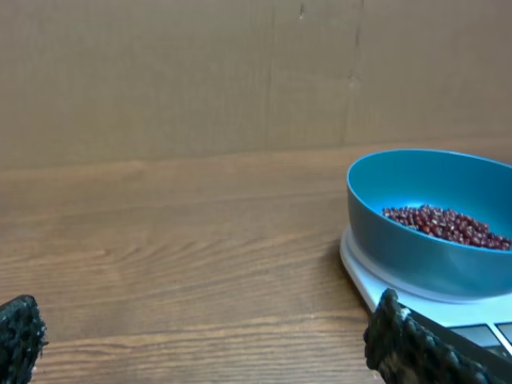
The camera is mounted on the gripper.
Is the scale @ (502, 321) on the gripper's right or left side? Tell me briefly.
Right, I think.
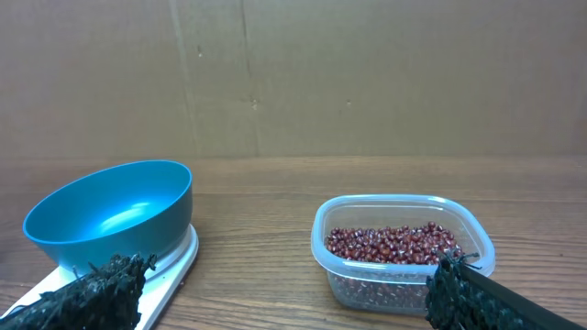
Is the blue bowl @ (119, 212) on the gripper's right or left side? Tell me briefly.
Left, I think.
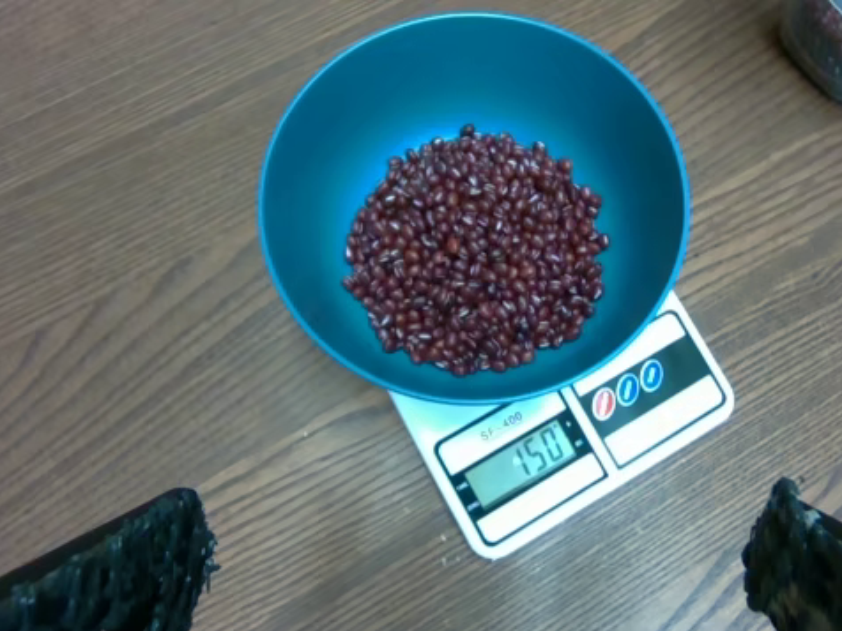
Is the scale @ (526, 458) on the gripper's right or left side? Tell me briefly.
Right, I think.
